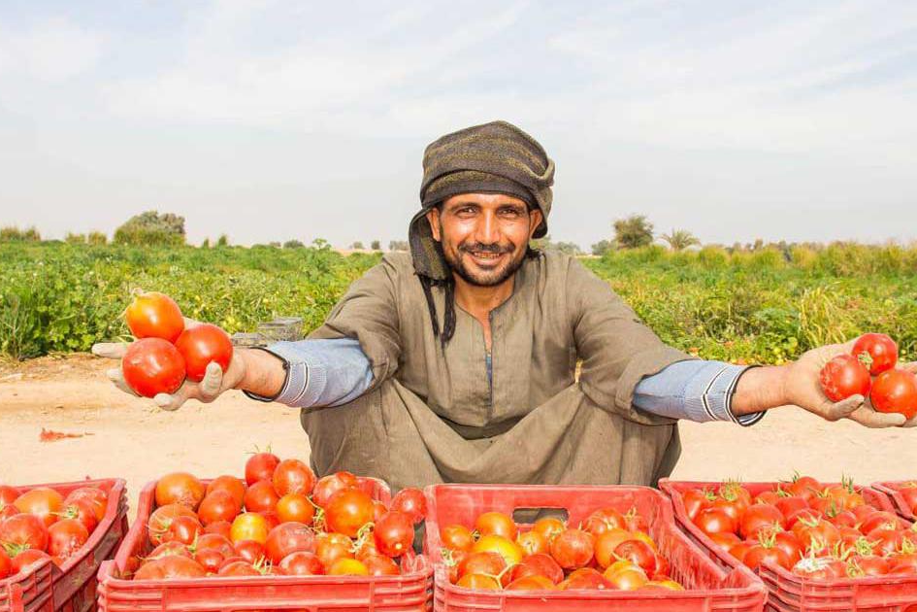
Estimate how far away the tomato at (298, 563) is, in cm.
210.4
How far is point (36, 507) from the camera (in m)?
2.41
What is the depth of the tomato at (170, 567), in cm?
192.6
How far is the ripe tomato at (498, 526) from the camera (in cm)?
255.1
